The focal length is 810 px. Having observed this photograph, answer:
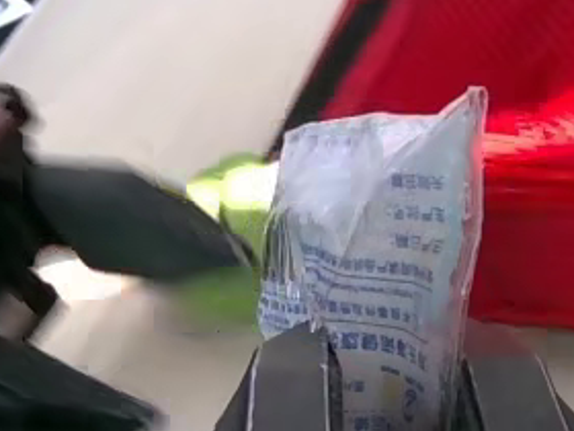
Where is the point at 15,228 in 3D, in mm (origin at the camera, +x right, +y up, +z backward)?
(-65, -3, -191)

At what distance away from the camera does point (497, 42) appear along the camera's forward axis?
0.844ft

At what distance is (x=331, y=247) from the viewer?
92 millimetres

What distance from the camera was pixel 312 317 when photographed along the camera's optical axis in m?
0.09

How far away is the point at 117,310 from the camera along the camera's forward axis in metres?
0.33

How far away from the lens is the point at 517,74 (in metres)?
0.24

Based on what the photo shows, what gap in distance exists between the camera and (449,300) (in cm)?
8.1

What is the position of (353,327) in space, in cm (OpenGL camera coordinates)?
(0.7, -1.2, -8.4)

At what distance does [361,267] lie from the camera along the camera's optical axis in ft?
0.28

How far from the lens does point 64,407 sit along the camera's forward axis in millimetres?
127

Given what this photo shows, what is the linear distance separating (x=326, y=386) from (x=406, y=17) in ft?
0.81

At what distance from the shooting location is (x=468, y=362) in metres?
0.08

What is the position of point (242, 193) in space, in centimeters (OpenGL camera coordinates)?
(-1.4, 0.7, -26.6)
